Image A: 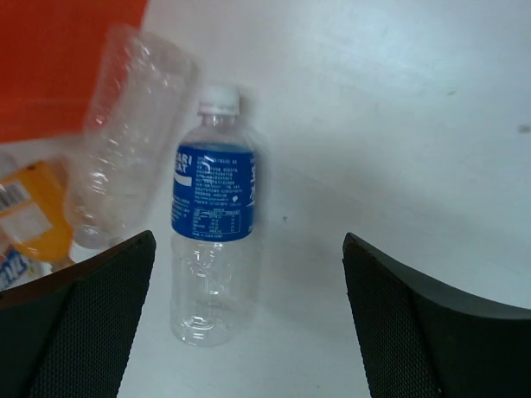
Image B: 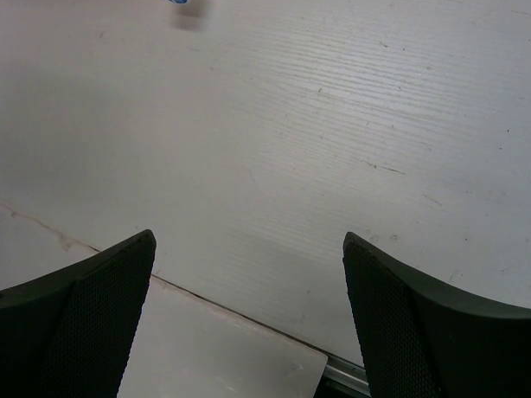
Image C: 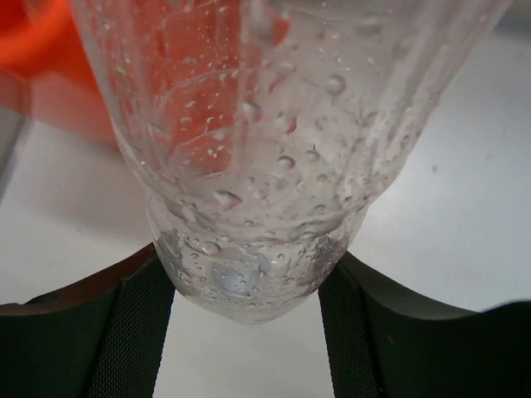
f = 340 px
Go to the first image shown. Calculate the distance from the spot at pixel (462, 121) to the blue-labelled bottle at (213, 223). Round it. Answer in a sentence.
It comes to 20 cm.
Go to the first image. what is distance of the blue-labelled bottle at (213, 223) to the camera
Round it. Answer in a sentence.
Its depth is about 25 cm.
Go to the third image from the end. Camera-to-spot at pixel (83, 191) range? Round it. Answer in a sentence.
That's 31 cm.
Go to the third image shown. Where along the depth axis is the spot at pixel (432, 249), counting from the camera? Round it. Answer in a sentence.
The spot at pixel (432, 249) sits about 47 cm away.
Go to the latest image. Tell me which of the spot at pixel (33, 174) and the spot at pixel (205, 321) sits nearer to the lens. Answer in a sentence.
The spot at pixel (205, 321) is nearer.
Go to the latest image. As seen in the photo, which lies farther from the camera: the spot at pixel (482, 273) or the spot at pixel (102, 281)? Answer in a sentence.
The spot at pixel (482, 273) is further.
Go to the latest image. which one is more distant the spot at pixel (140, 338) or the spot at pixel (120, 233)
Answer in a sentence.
The farther one is the spot at pixel (120, 233).
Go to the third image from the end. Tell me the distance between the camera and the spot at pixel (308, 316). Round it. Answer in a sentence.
That's 31 cm.
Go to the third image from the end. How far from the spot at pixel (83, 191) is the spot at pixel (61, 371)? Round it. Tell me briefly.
26 cm or so.
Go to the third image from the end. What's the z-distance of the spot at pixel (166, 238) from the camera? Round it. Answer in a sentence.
The spot at pixel (166, 238) sits about 34 cm away.
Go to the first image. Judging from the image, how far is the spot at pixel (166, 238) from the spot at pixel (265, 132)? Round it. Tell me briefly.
Roughly 15 cm.
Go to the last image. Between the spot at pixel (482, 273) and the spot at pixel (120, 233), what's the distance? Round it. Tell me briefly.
Somewhere around 56 cm.
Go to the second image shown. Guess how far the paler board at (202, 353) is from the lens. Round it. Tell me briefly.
About 30 cm from the camera.
